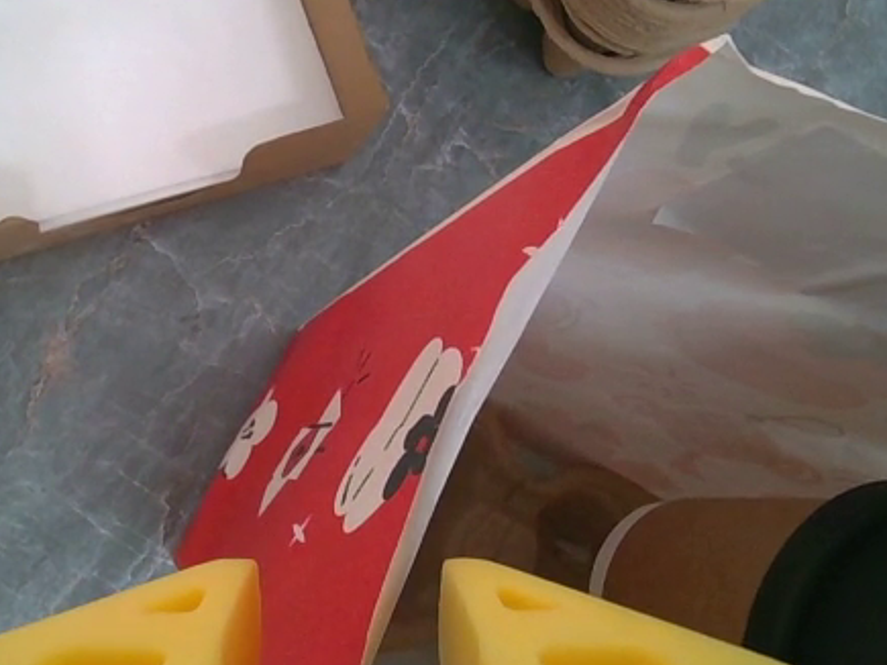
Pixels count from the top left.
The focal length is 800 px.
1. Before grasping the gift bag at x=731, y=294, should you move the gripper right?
Yes.
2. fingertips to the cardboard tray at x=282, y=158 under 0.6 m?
Yes.
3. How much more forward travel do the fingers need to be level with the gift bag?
0.101 m.
